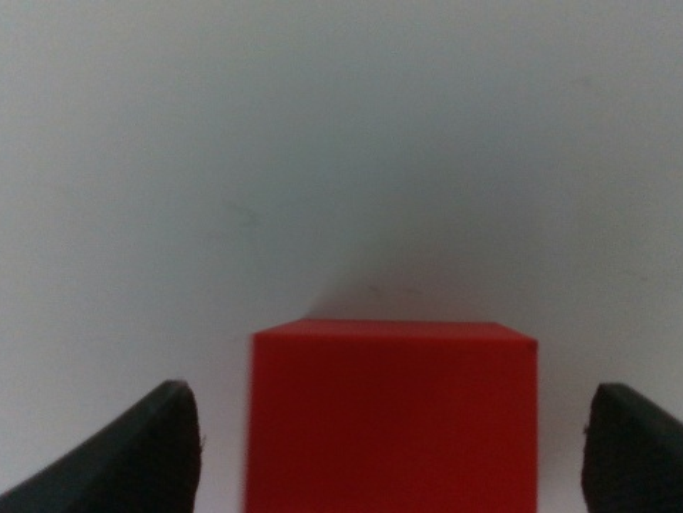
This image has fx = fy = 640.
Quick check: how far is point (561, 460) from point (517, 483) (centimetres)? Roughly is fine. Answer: 5 centimetres
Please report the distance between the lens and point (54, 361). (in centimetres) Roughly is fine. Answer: 17 centimetres
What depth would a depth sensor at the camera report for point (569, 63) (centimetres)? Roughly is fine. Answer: 16 centimetres
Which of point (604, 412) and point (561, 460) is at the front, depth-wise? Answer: point (604, 412)
